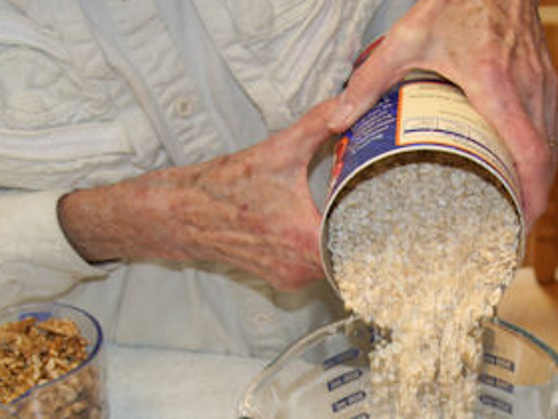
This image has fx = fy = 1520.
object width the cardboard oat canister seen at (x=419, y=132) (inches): 4
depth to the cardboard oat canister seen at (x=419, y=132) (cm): 85
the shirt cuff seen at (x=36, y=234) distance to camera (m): 1.09
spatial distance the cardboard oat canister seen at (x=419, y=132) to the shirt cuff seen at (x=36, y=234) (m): 0.36
